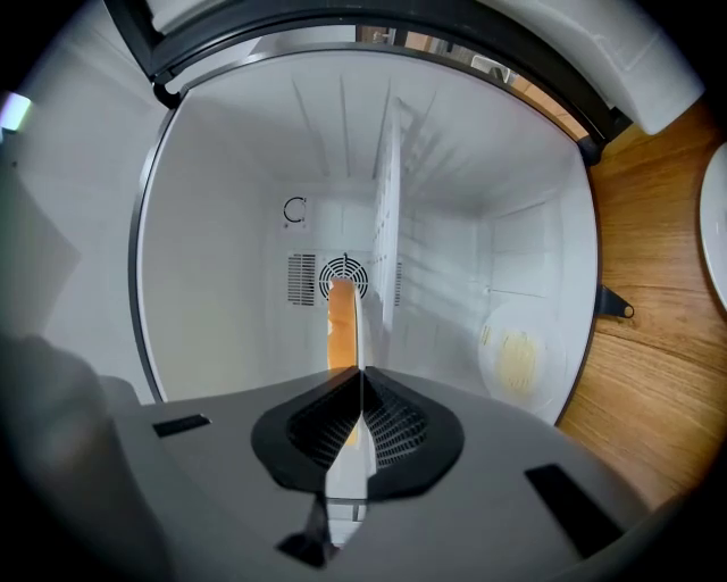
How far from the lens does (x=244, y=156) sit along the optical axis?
0.158 m

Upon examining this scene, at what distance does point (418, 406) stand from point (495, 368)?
243mm

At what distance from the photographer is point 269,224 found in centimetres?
25.6

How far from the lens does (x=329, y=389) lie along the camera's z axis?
0.080m

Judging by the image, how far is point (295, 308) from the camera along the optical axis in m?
0.286

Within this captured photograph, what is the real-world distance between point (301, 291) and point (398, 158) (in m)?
0.243

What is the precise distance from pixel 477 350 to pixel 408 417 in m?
0.281

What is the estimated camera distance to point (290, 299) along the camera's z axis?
28.4cm

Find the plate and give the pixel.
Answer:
(343, 327)

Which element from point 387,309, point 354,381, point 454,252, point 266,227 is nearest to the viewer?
point 354,381

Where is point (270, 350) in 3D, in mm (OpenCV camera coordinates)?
(-168, 114, 273)

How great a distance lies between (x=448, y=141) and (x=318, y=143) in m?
0.151

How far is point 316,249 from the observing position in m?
0.279

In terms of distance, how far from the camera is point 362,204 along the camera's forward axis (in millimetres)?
276

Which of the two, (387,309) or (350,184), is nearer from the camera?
(387,309)

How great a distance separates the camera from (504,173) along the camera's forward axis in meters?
0.174

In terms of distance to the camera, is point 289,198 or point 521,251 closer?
point 521,251

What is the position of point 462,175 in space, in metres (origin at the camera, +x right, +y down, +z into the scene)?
(0.140, -0.160, 0.204)
